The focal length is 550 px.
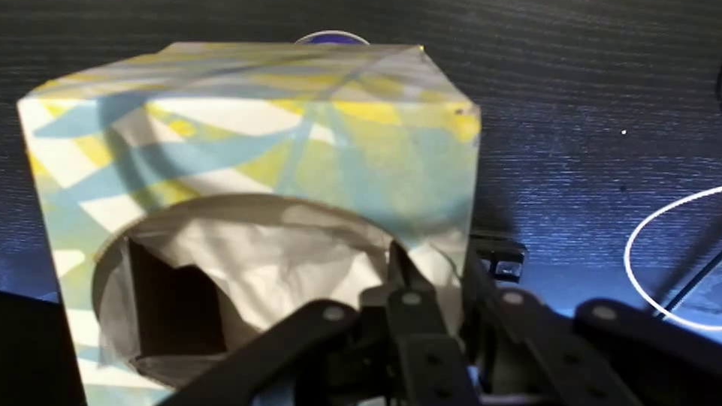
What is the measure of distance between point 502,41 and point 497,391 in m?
0.375

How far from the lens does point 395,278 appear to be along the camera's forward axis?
14.6 centimetres

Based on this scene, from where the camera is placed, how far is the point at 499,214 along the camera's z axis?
0.510 metres

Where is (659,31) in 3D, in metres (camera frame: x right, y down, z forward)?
(0.232, -0.133, 0.447)

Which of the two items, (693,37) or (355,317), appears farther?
(693,37)

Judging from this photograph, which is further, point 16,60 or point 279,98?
point 16,60

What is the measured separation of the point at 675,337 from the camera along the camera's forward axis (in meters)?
0.115

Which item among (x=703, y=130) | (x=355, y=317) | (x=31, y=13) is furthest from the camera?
(x=703, y=130)

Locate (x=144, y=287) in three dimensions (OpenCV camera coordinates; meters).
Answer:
(-0.068, 0.027, 0.170)

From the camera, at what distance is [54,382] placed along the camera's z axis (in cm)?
37.3

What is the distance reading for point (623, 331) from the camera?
4.64 inches

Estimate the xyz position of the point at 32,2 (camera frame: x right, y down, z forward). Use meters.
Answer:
(-0.261, -0.159, 0.433)

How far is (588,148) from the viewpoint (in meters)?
0.485

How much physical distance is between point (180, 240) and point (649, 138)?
439mm

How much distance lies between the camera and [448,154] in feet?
0.442

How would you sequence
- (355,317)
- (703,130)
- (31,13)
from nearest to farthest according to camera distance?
(355,317), (31,13), (703,130)

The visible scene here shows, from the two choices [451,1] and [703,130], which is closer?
[451,1]

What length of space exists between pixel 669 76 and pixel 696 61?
0.021 m

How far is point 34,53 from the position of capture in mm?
448

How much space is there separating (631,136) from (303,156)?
425mm

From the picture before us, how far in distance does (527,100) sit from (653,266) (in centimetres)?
21.0

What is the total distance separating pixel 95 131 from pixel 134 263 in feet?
0.159

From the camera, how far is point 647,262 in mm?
530
